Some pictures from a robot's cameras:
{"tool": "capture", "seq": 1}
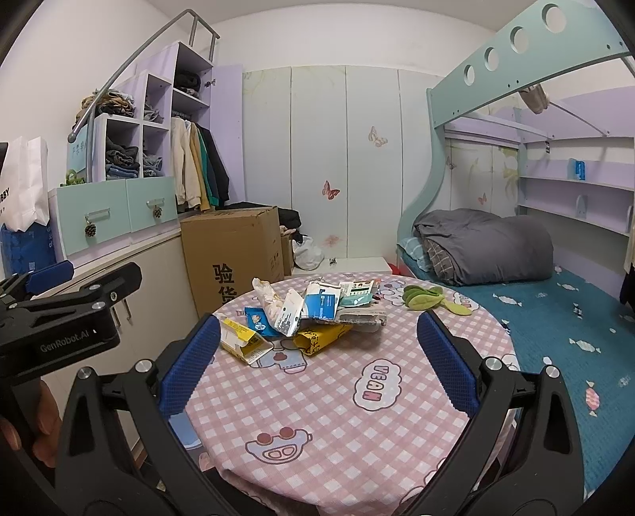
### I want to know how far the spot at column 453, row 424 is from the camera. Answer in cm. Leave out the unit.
18.5

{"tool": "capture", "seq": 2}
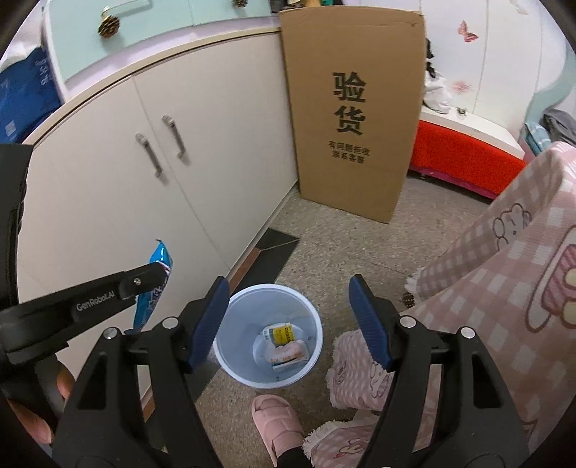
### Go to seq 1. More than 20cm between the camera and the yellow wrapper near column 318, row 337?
Yes

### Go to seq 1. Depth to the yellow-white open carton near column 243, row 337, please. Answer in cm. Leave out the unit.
32.3

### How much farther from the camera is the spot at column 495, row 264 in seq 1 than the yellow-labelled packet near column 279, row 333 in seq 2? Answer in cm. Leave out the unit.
42.6

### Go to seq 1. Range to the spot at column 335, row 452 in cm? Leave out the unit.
17.9

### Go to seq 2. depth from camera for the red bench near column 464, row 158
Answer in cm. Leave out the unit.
81.7

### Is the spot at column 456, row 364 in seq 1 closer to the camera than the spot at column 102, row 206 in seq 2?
Yes

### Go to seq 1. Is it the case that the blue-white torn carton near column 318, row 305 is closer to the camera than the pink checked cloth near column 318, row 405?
No

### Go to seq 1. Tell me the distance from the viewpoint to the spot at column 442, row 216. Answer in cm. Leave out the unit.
148.9

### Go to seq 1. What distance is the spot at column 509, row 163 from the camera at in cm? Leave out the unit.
151.0

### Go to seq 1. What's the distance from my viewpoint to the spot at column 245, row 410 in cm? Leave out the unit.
23.5

